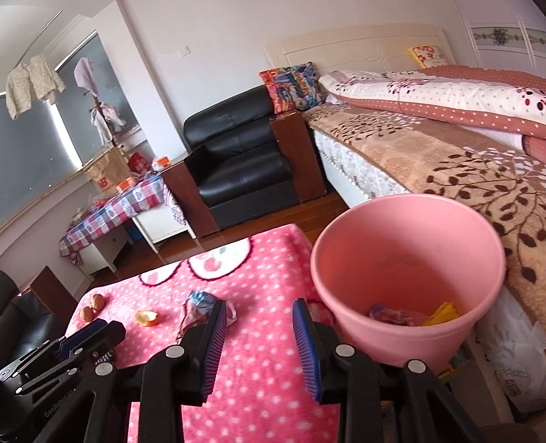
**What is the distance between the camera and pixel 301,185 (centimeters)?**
144.4 centimeters

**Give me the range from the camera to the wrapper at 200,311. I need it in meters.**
0.259 meters

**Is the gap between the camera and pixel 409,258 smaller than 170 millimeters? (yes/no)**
No

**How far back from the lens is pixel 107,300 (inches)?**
16.0 inches

